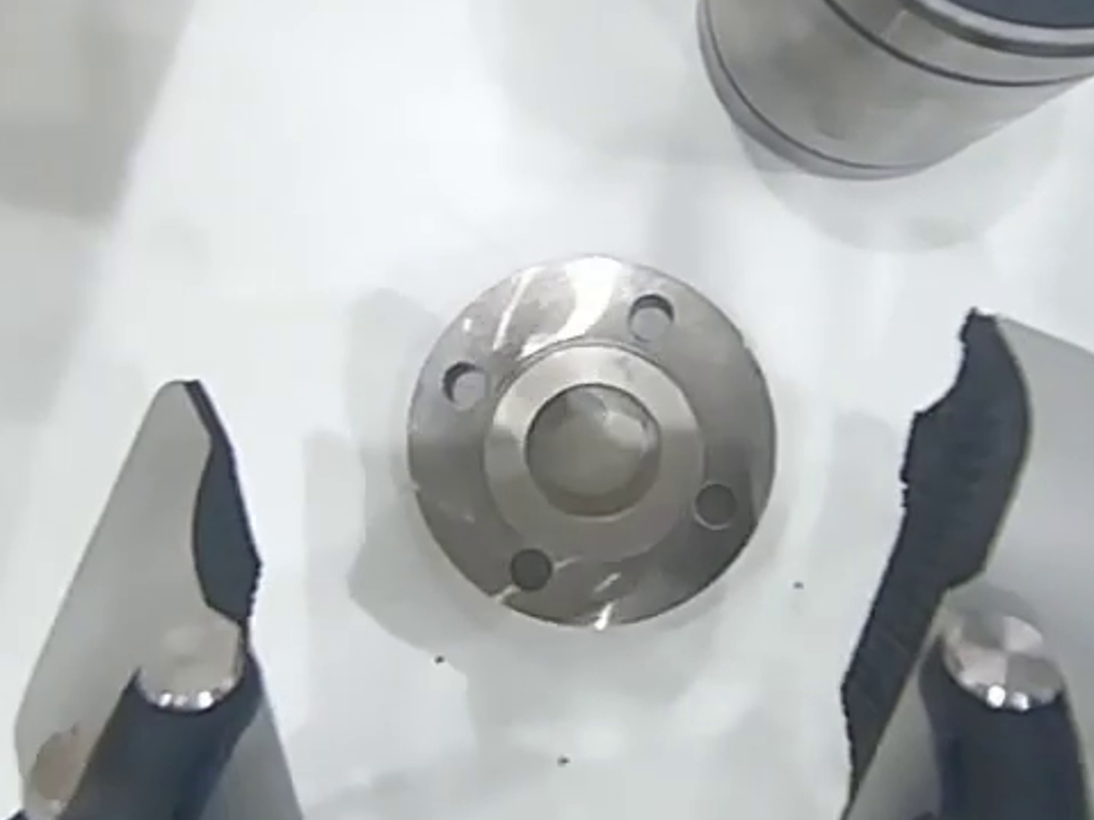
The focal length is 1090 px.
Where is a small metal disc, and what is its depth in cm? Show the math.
Pixel: (590, 412)
Edges: (591, 259), (591, 624)
Apparent size = 624 - 259 = 365 px
True size ≈ 5.7 cm
Depth = focal length × true size / apparent size = 1090 × 5.7 / 365 = 17.0 cm
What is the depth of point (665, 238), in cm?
17.2
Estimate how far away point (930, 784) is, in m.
0.078
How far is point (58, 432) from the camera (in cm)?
17.6
